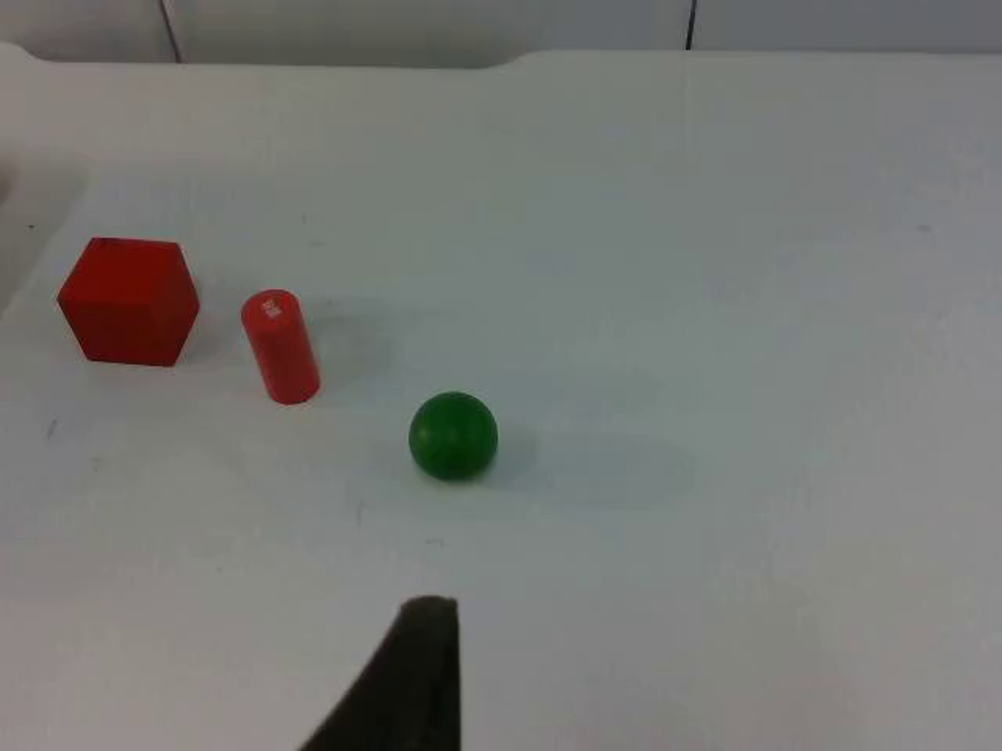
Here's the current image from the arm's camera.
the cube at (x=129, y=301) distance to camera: 49.3cm
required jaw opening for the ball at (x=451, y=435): 4.2cm
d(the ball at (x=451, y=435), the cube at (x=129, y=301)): 18.6cm
